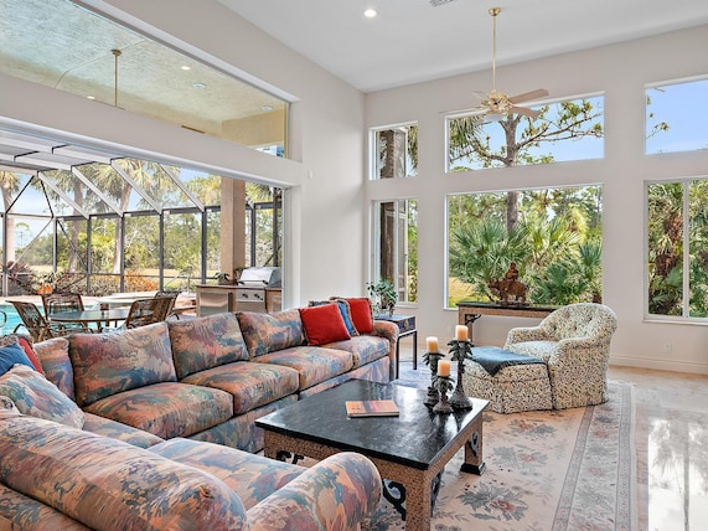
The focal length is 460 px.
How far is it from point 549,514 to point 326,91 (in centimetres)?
568

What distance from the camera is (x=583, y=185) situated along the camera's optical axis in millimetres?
5823

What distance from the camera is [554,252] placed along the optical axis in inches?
239

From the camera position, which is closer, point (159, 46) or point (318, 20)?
point (159, 46)

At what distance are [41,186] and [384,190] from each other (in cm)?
450

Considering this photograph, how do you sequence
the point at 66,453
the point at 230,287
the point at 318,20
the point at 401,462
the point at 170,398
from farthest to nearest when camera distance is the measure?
1. the point at 230,287
2. the point at 318,20
3. the point at 170,398
4. the point at 401,462
5. the point at 66,453

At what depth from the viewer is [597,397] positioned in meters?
4.02

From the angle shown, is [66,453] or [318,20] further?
[318,20]

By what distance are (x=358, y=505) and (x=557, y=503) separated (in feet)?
5.24

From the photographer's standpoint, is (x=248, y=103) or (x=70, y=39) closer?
(x=70, y=39)

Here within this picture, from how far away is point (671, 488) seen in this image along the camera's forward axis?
256cm

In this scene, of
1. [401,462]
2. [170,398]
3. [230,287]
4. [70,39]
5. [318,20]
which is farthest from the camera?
[230,287]

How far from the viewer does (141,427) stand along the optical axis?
7.76 ft

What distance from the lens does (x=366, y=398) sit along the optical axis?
2845 millimetres

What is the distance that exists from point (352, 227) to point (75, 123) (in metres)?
4.17

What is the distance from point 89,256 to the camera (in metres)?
5.43

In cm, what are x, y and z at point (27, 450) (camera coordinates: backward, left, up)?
(-115, 81, -46)

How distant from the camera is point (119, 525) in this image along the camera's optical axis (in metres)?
0.93

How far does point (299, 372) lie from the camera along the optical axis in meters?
3.44

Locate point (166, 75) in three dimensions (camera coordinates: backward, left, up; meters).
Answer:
(-4.35, 1.77, 1.80)

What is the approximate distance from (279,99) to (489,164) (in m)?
3.06

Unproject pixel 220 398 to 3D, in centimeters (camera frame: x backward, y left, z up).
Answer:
(-279, 82, -81)

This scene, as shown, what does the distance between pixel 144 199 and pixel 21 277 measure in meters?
1.70
